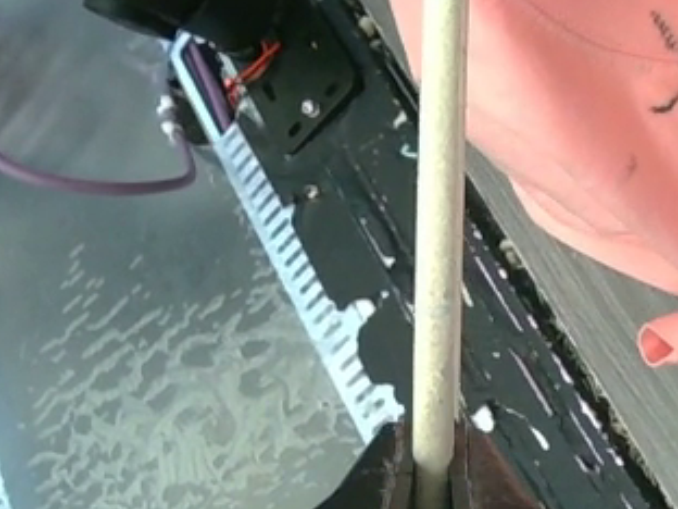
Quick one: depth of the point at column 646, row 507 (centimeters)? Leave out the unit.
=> 37.6
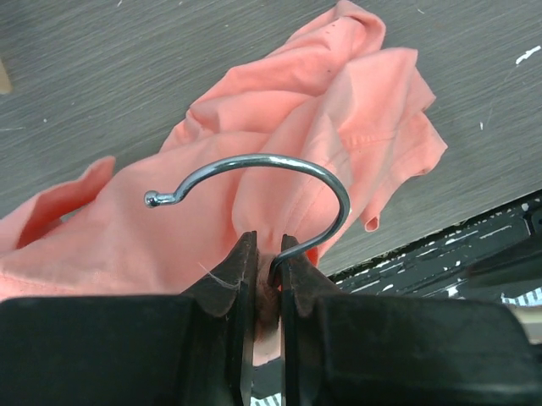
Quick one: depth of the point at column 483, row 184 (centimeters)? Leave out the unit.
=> 38.3
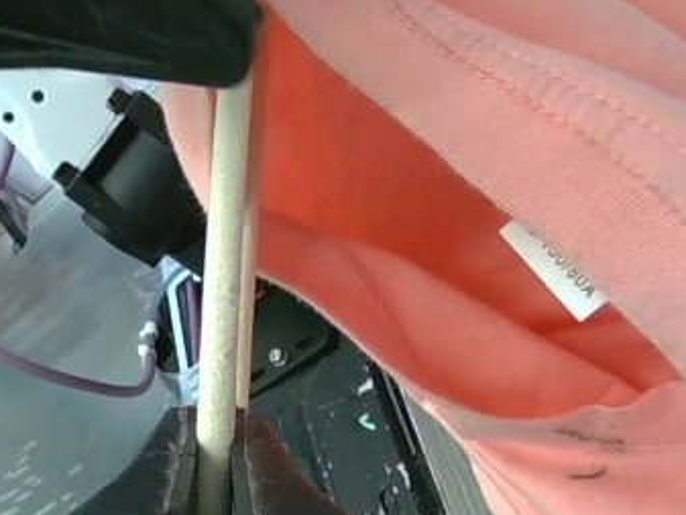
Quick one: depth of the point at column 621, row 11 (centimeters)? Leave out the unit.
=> 17.1
